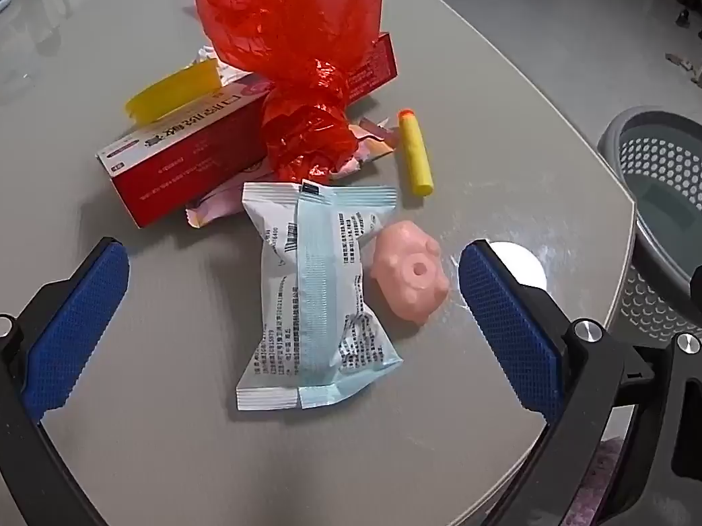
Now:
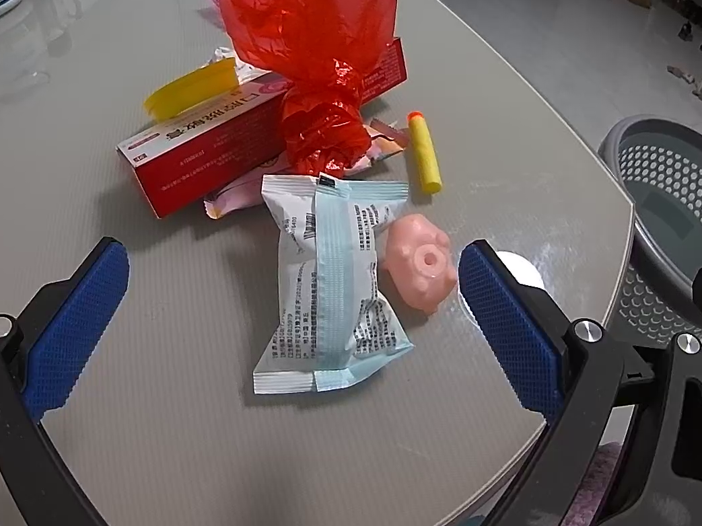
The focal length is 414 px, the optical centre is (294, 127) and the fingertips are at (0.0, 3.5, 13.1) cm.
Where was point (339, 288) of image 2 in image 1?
[322, 303]
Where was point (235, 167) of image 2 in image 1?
[216, 173]
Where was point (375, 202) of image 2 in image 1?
[361, 209]
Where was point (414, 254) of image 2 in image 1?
[403, 264]
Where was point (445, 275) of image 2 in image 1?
[435, 286]
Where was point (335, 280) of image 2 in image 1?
[317, 294]
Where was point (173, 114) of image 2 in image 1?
[154, 118]
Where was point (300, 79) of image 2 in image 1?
[281, 80]
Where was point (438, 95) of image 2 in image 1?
[432, 91]
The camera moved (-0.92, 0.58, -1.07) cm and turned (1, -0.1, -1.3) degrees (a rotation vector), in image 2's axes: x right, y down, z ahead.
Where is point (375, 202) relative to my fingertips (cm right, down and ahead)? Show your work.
In image 1: (361, 209)
Lens distortion: small
Corrected for the turn = (361, 209) rotated by (-1, 0.1, 1.3) degrees = (360, 218)
Parallax in y = 218 - 202 = 16 px
Pixels from centre = 218 - 127 = 91 px
Depth = (focal length * move down - pixels from centre * move ahead) / parallax = (414 * 0.58 - 91 * (-1.07)) / 16 = (240.12 - (-97.37)) / 16 = 337.49 / 16 = 21.1 cm
Right of the camera = (x - centre x) * depth / focal length = (375 - 294) * 21.1 / 414 = 4.1 cm
Down from the camera = (y - centre y) * depth / focal length = (202 - 127) * 21.1 / 414 = 3.8 cm
Offset = (right, down, depth) - fingertips = (4.1, 3.8, 21.1) - (0.0, 3.5, 13.1) = (4.1, 0.3, 8.0) cm
If I closed now, would that point be between the fingertips? no
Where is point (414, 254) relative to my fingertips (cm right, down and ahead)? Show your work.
In image 1: (403, 264)
Lens distortion: small
Corrected for the turn = (403, 264) rotated by (-1, 0.1, 1.3) degrees = (401, 275)
Parallax in y = 275 - 254 = 21 px
Pixels from centre = 275 - 127 = 148 px
Depth = (focal length * move down - pixels from centre * move ahead) / parallax = (414 * 0.58 - 148 * (-1.07)) / 21 = (240.12 - (-158.36)) / 21 = 398.48 / 21 = 19.0 cm
Right of the camera: about 5.9 cm
Down from the camera: about 6.3 cm
Offset = (right, down, depth) - fingertips = (5.9, 6.3, 19.0) - (0.0, 3.5, 13.1) = (5.9, 2.8, 5.9) cm
If I closed now, would that point be between the fingertips? no
